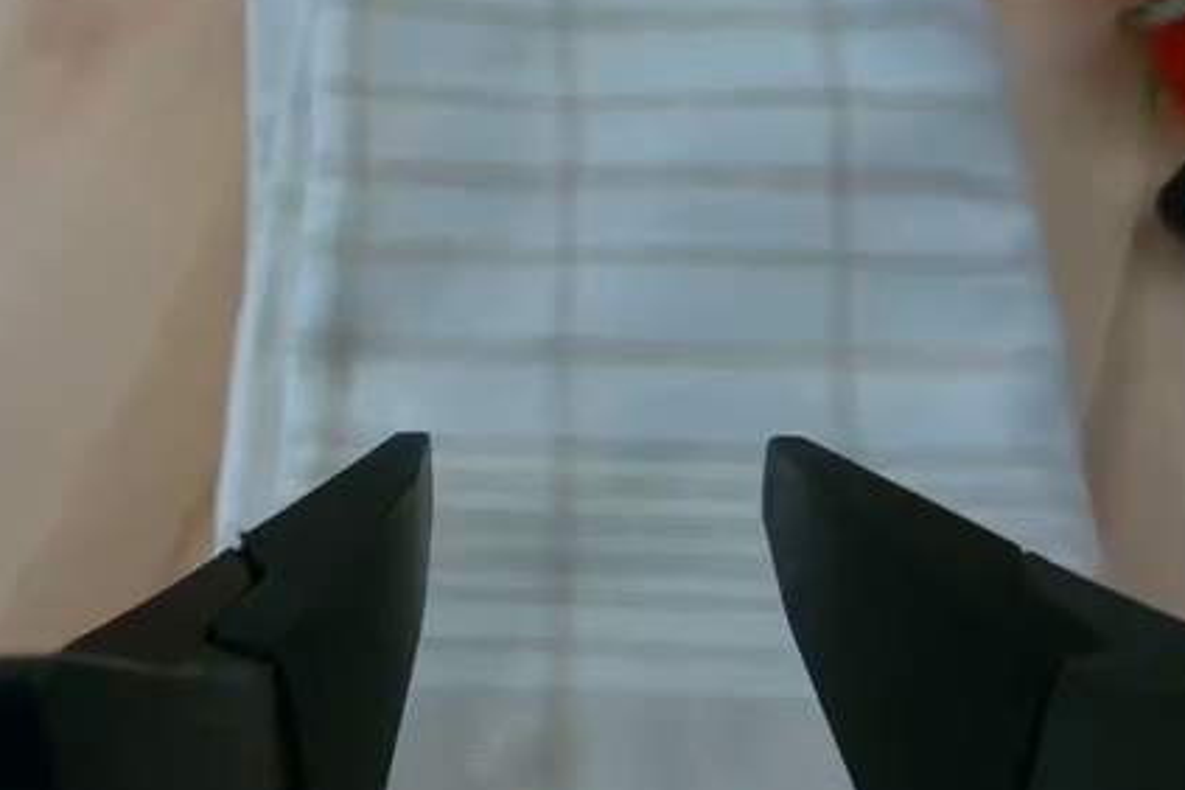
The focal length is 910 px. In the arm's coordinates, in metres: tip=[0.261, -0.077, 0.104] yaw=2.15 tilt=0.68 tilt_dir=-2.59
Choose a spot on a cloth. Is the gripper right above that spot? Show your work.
Cloth: at (642, 245)
Going straight down, the gripper lands at: (557, 537)
Error right in the image ≈ 0.019 m
Error up in the image ≈ 0.064 m
Image right, in the arm's axes = (cos(yaw), sin(yaw)) = (cos(2.15), sin(2.15)) = (-0.547, 0.837)
Image up, in the arm's axes = (-sin(yaw), cos(yaw)) = (-0.837, -0.547)
Move = error right × image right + error up × image up = 0.019 × (-0.547, 0.837) + 0.064 × (-0.837, -0.547) = (-0.064, -0.019) m
Target = tip + move = (0.261, -0.077) + (-0.064, -0.019) = (0.197, -0.096) m
Length of the move = √((-0.064)² + (-0.019)²) = 0.067 m
Lined up (within 0.02 m)? 0.067 ≥ 0.02, so no
